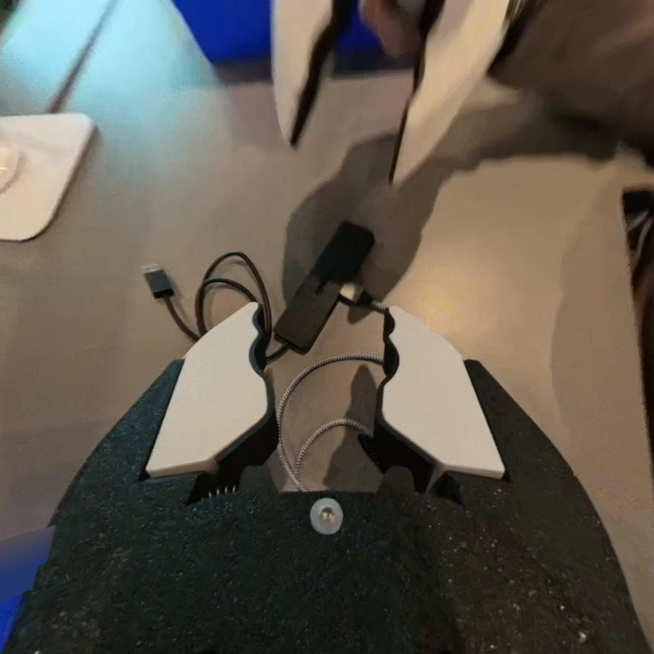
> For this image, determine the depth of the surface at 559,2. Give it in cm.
about 15.4 centimeters
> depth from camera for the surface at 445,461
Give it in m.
about 0.061 meters
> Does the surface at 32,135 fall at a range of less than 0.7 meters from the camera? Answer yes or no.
yes
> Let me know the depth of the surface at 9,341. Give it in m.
about 0.258 meters
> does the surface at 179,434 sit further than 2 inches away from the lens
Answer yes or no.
yes
